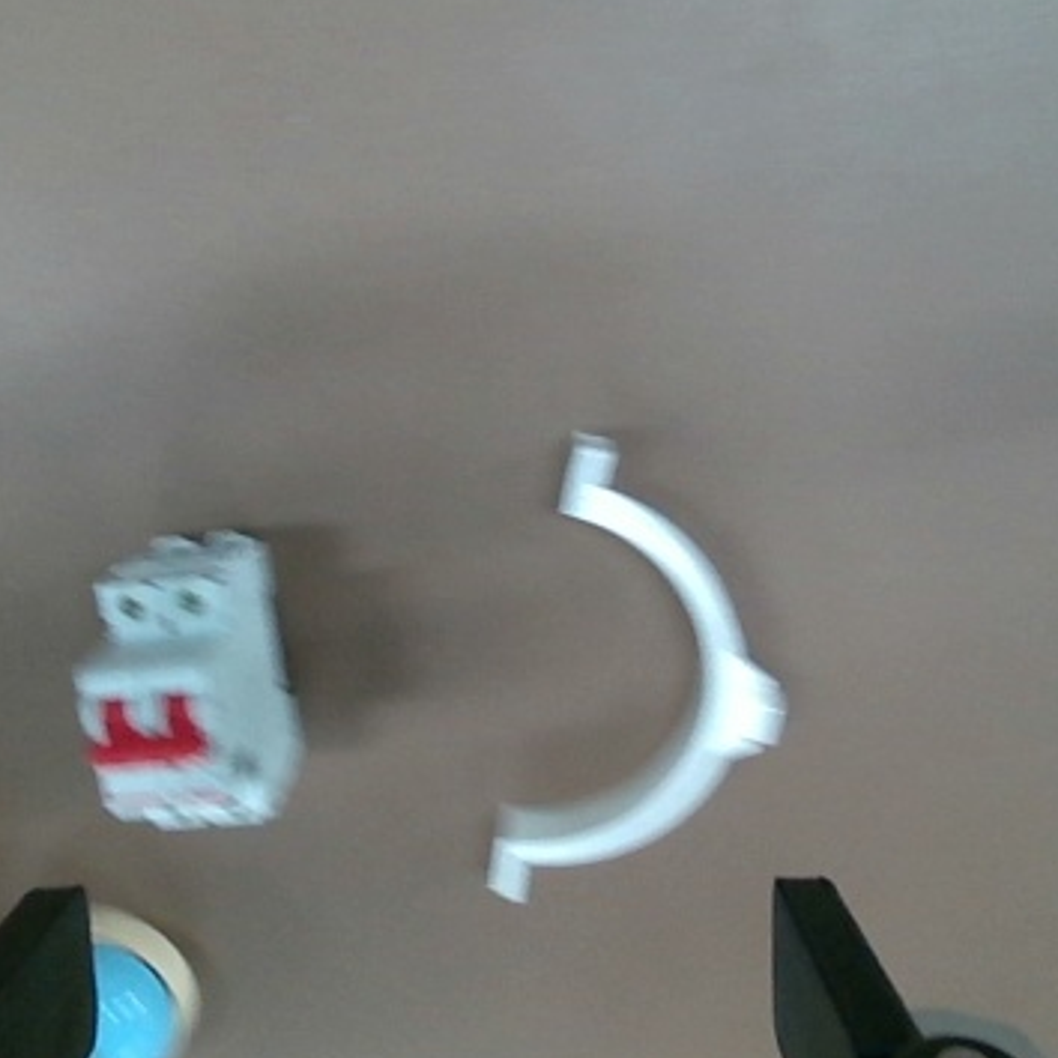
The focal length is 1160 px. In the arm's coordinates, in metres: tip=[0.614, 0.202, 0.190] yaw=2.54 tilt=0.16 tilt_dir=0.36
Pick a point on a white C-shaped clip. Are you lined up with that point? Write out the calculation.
White C-shaped clip: at (736, 709)
Spot straight below the gripper: (527, 519)
Gap right in the picture ≈ 0.063 m
Gap up in the picture ≈ -0.055 m
Picture right, in the arm's axes = (cos(yaw), sin(yaw)) = (cos(2.54), sin(2.54)) = (-0.824, 0.566)
Picture up, in the arm's axes = (-sin(yaw), cos(yaw)) = (-0.566, -0.824)
Move = gap right × picture right + gap up × picture up = 0.063 × (-0.824, 0.566) + (-0.055) × (-0.566, -0.824) = (-0.021, 0.081) m
Goal = tip + move = (0.614, 0.202) + (-0.021, 0.081) = (0.593, 0.283) m
Length of the move = √((-0.021)² + 0.081²) = 0.084 m
Lined up (within 0.02 m)? 0.084 ≥ 0.02, so no
